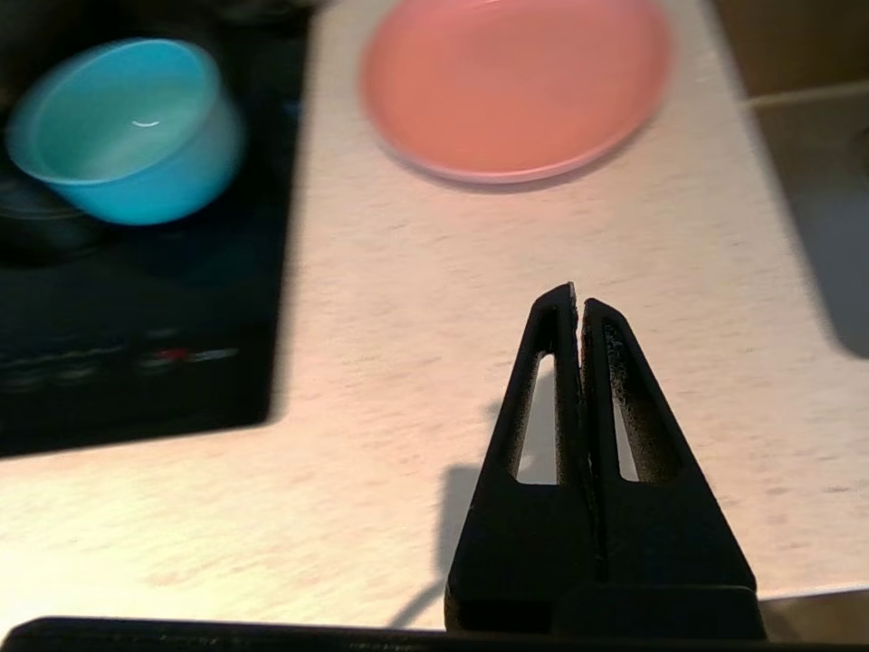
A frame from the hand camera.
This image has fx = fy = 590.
**Question:** What would you say the width of the teal bowl is? (Unit: inches) Use a full sentence.
**Answer:** A grasp on the teal bowl requires a jaw opening of about 4.5 inches.

**Question:** Estimate how far from the lens the teal bowl is. (Unit: inches) Use a full sentence.
**Answer:** As far as I can tell, the teal bowl is 15.1 inches from the camera.

**Question:** Tell me the distance from the viewpoint to the pink plate. (Unit: inches) Use a full sentence.
**Answer:** The camera sees the pink plate at a depth of 15.9 inches.

